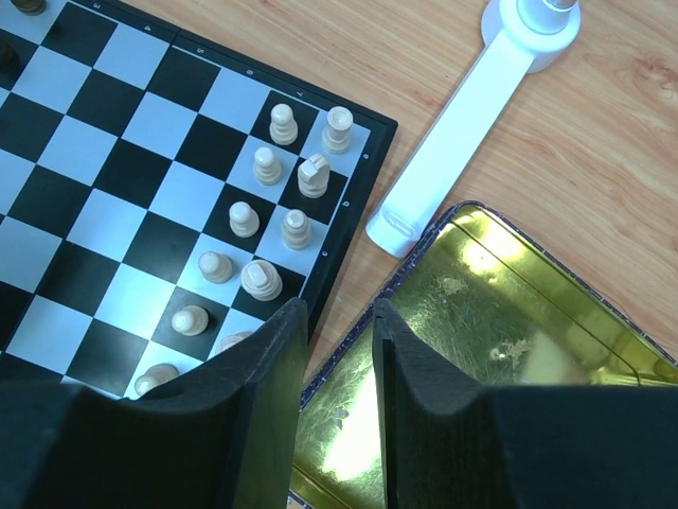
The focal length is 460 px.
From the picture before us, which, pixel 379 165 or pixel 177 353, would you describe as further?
pixel 379 165

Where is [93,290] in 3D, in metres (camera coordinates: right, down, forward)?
(-0.129, 0.019, 0.244)

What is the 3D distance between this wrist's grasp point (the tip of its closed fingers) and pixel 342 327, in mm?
120

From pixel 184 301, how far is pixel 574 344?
0.761ft

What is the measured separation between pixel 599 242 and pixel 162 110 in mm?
284

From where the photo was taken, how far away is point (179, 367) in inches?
9.55

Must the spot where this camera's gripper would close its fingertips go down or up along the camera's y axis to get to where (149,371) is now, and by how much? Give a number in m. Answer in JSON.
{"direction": "down", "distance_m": 0.041}

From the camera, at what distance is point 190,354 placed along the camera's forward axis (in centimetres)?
24.4

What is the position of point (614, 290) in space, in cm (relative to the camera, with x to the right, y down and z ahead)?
(18.1, 2.3, 28.9)

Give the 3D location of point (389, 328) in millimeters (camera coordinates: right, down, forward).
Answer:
(13, 18, 113)

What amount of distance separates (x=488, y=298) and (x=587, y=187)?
107 mm

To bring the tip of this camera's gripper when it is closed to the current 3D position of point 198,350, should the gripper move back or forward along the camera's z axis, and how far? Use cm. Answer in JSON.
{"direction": "forward", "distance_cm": 9.5}

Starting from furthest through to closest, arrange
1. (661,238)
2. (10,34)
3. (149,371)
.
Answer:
(661,238) → (10,34) → (149,371)

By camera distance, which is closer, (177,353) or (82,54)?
(177,353)

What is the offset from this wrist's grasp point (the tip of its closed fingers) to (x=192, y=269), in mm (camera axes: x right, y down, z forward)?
(-79, -10, 101)

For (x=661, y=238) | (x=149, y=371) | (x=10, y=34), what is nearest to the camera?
(x=149, y=371)

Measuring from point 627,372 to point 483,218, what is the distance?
13.9 cm

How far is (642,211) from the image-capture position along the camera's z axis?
30.0 cm

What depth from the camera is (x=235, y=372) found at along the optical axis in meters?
0.087

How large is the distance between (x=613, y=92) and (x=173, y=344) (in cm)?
33.2

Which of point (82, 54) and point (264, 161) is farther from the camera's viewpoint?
point (82, 54)

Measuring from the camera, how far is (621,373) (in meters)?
0.273

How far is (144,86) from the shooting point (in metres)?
0.264

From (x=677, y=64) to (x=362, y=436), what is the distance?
34.3 cm

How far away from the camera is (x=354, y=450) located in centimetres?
25.7

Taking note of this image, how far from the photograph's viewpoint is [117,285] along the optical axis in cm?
24.5

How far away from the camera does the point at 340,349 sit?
221 millimetres
